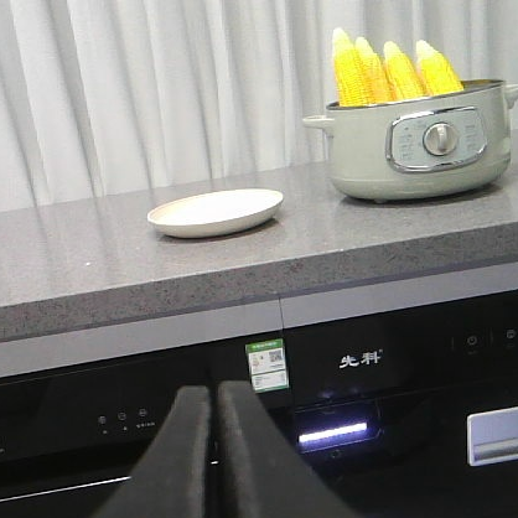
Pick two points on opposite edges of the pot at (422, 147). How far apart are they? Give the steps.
True size ~ 12.4 cm
Opposite edges: (414, 99), (430, 196)
Size in pixels = sqrt((430 - 414)**2 + (196 - 99)**2) = 98 px
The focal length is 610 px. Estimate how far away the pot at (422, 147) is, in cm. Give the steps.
Distance = focal length * true size / size in pixels = 610 * 12.4 / 98 = 77.2 cm
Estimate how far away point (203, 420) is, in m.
0.10
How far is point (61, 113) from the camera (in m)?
1.25
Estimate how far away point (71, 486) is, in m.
0.74
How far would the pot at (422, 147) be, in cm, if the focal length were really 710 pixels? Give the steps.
Distance = focal length * true size / size in pixels = 710 * 12.4 / 98 = 89.8 cm
